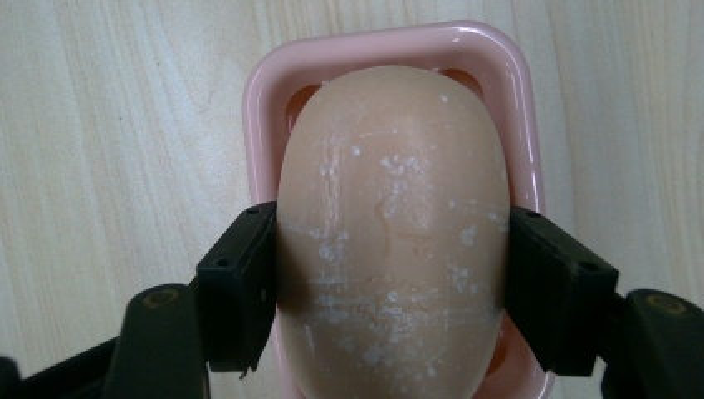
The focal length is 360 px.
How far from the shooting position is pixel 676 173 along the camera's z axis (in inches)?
5.36

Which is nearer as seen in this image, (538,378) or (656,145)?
(538,378)

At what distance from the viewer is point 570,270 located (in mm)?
65

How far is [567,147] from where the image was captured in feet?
0.449

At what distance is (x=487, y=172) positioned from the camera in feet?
0.249

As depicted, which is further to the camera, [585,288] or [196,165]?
[196,165]

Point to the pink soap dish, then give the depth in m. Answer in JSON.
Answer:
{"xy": [264, 92], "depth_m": 0.105}

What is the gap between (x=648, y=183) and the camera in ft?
0.448

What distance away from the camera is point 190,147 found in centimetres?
13.9

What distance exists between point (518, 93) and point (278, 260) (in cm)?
8.2

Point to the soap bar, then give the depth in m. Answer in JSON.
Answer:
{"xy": [394, 231], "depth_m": 0.069}

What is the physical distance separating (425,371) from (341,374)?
0.054 feet

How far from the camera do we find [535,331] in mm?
74

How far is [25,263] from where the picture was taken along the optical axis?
0.466 ft

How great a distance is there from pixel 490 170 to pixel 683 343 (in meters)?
0.041

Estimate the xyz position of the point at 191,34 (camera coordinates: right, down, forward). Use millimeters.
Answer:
(-61, -63, 137)

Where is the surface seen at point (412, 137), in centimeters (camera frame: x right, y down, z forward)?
(1.2, -1.2, 7.1)

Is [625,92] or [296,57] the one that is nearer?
[296,57]

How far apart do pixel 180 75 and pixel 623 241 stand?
0.598 ft
